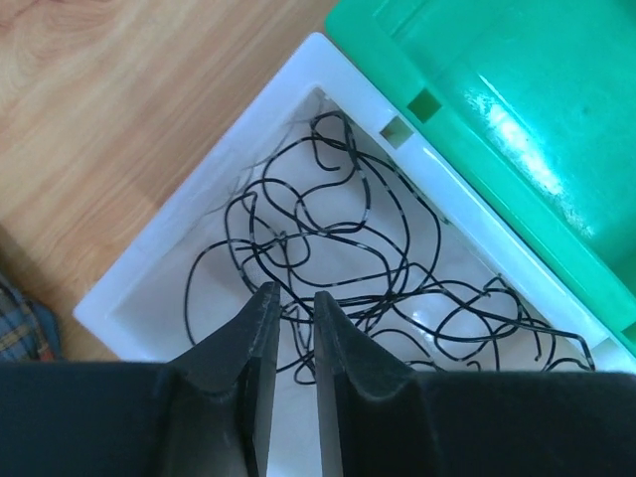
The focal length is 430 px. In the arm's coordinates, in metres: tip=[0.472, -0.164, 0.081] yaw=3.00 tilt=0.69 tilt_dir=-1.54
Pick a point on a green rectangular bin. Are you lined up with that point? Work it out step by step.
Green rectangular bin: at (552, 89)
Going straight down, the gripper lands at: (314, 258)
Error right in the picture ≈ 0.097 m
Error up in the picture ≈ 0.076 m
Picture right, in the arm's axes = (cos(yaw), sin(yaw)) = (cos(3.00), sin(3.00)) = (-0.990, 0.141)
Picture up, in the arm's axes = (-sin(yaw), cos(yaw)) = (-0.141, -0.990)
Move = error right × picture right + error up × picture up = 0.097 × (-0.990, 0.141) + 0.076 × (-0.141, -0.990) = (-0.107, -0.062) m
New position = tip + move = (0.472, -0.164) + (-0.107, -0.062) = (0.365, -0.226) m
Distance to move = √((-0.107)² + (-0.062)²) = 0.124 m
Lined up (within 0.02 m)? 0.124 ≥ 0.02, so no
